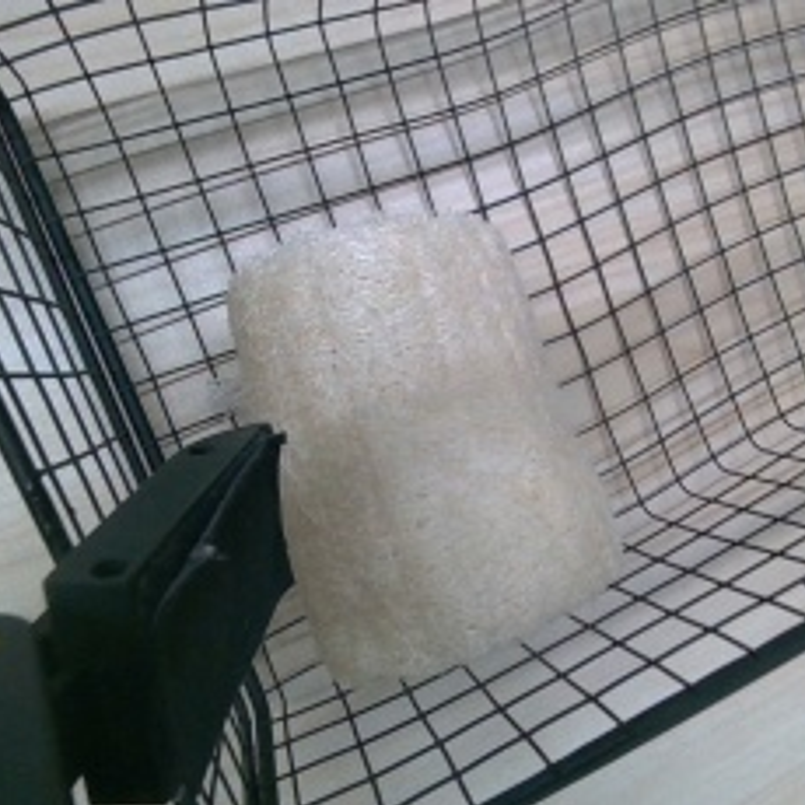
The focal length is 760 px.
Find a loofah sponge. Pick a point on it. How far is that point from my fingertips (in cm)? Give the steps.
Where the fingertips would meet: pixel (548, 463), depth ≈ 11.2 cm
Loofah sponge: pixel (414, 449), depth ≈ 13.0 cm
Forward = object depth - fingertip depth = 13.0 - 11.2 = 1.8 cm
Right of the fingertips ≈ -2.1 cm
Down from the fingertips ≈ -0.1 cm
Total distance = sqrt(forward^2 + right^2 + down^2) = sqrt(1.8^2 + (-2.1)^2 + (-0.1)^2) = 2.8 cm
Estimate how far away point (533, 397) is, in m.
0.14
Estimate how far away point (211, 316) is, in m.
0.18
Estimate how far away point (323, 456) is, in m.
0.13
